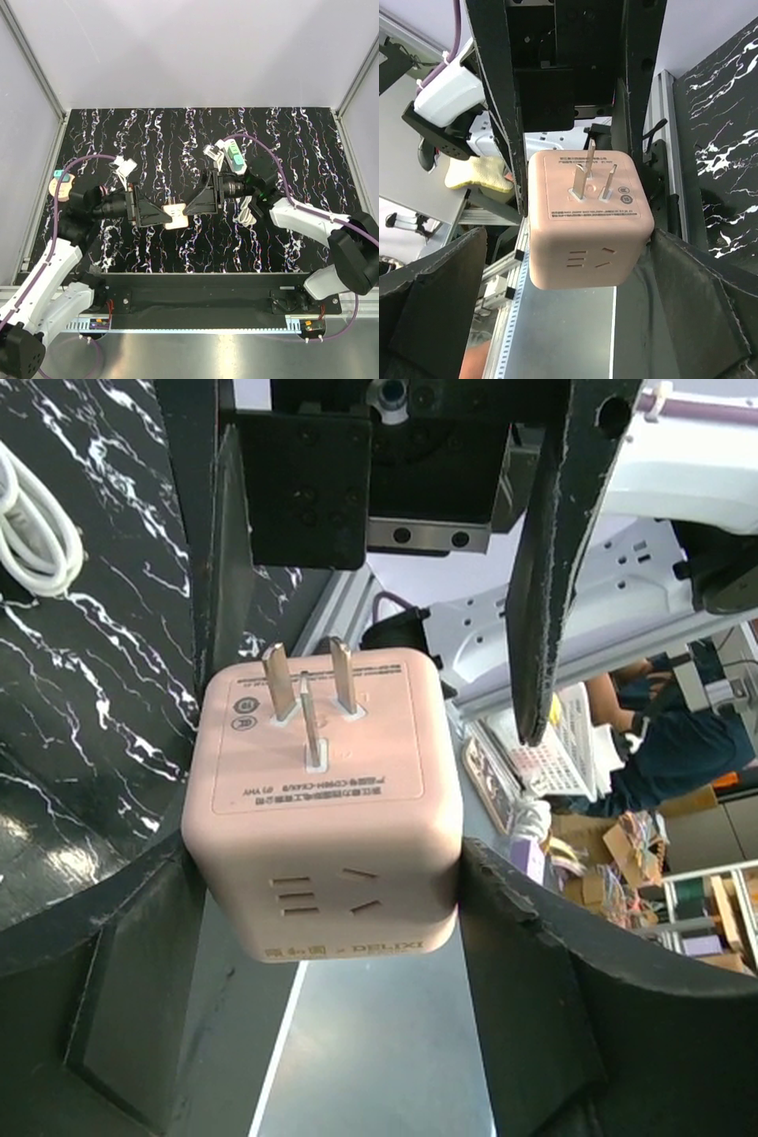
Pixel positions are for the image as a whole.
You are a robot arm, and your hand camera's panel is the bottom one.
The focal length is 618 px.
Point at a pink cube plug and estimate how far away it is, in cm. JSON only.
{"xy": [322, 804], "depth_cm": 12.0}
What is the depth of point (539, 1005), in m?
0.09
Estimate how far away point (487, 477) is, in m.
0.20
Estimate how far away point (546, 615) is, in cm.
15.3
